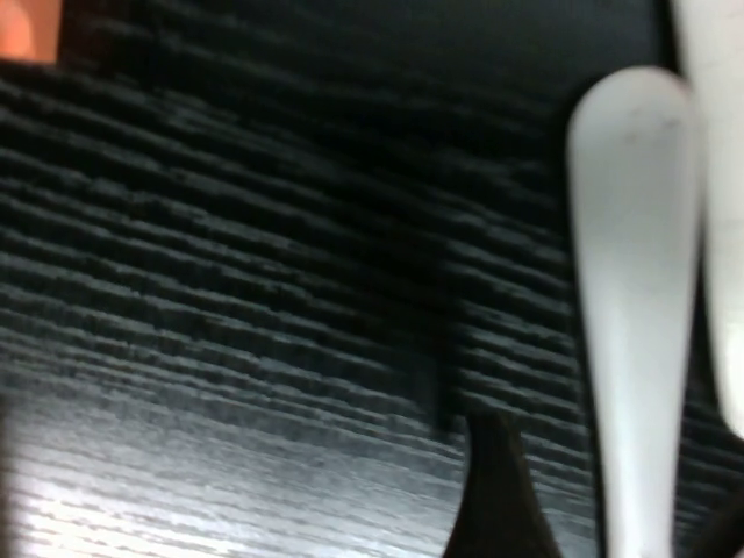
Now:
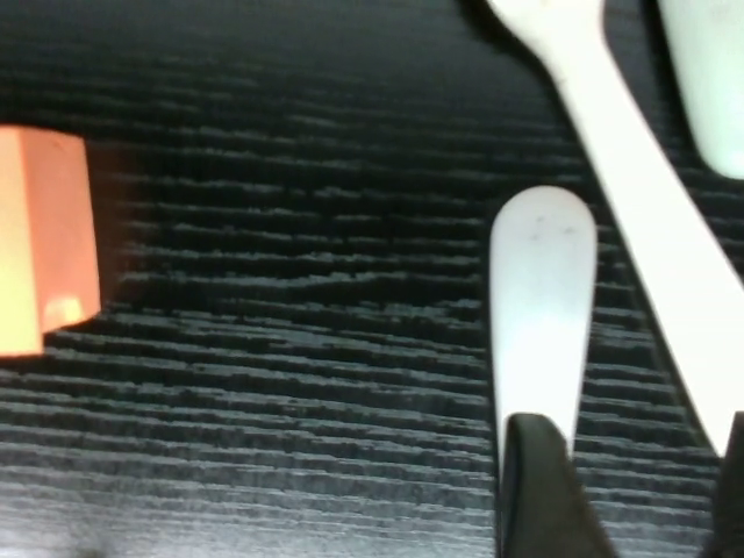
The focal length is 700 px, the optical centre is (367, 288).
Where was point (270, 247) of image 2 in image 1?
[304, 30]
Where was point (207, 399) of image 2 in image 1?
[182, 219]
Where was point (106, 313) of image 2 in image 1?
[62, 68]
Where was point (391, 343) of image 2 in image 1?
[430, 199]
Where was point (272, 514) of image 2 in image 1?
[237, 384]
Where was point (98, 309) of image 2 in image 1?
[53, 58]
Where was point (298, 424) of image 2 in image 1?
[292, 278]
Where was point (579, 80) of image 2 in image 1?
out of view
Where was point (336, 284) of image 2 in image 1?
[380, 104]
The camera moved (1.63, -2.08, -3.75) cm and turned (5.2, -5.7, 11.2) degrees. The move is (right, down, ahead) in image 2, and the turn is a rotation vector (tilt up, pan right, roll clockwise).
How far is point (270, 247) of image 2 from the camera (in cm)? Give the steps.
Same point in image 1: (304, 30)
Lens distortion: small
Without the rotation = (304, 30) rotated by (-5.2, 5.7, -11.2) degrees = (333, 111)
Parallax in y = 111 − 247 = -136 px
Pixels from centre = 111 − 288 = -177 px
Depth = (focal length × move down − pixels from centre × move ahead) / parallax = (700 × (-2.08) − (-177) × (-3.75)) / (-136) = (-1456 − 663.75) / (-136) = -2119.75 / (-136) = 15.6 cm
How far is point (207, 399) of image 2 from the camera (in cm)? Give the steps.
Same point in image 1: (182, 219)
Lens distortion: small
Without the rotation = (182, 219) rotated by (-5.2, 5.7, -11.2) degrees = (251, 313)
Parallax in y = 313 − 399 = -86 px
Pixels from centre = 313 − 288 = 25 px
Depth = (focal length × move down − pixels from centre × move ahead) / parallax = (700 × (-2.08) − 25 × (-3.75)) / (-86) = (-1456 − (-93.75)) / (-86) = -1362.25 / (-86) = 15.8 cm
